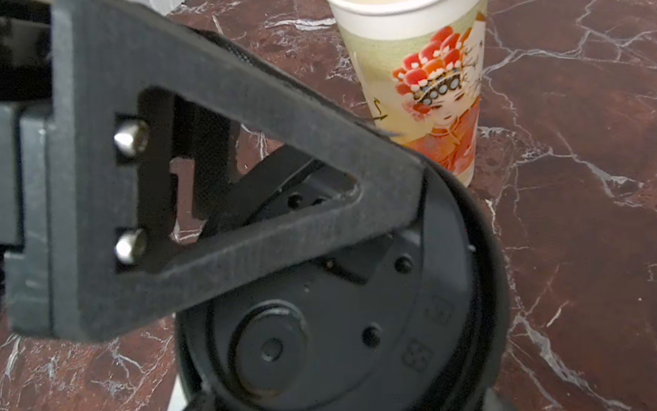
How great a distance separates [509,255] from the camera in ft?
0.924

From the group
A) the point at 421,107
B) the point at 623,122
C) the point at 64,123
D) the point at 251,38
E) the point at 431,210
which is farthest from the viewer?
the point at 251,38

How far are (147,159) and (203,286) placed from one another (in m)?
0.028

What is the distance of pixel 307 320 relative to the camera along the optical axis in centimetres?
10.5

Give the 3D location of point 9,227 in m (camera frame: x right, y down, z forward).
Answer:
(-0.062, 0.004, 0.086)

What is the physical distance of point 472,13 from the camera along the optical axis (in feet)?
0.622

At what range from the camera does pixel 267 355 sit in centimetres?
10.5

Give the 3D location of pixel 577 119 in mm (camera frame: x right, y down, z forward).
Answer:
(193, -62, 316)

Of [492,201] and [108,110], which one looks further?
[492,201]

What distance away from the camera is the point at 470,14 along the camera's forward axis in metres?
0.189

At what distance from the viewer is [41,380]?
343mm

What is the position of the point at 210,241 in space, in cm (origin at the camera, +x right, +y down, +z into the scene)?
(-2.7, 0.7, 10.0)

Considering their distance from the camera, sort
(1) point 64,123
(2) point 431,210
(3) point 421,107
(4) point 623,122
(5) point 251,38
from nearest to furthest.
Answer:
1. (1) point 64,123
2. (2) point 431,210
3. (3) point 421,107
4. (4) point 623,122
5. (5) point 251,38

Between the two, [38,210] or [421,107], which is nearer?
[38,210]

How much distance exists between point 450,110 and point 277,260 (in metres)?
0.169

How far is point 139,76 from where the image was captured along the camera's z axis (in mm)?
81

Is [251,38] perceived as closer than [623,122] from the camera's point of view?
No

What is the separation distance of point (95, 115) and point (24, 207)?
0.93 inches

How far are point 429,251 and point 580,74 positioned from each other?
1.038 ft

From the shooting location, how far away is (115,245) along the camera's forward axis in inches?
3.49

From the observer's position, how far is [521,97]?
34.1 centimetres

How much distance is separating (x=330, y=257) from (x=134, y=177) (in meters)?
0.049

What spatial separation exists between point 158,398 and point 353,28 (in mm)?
261
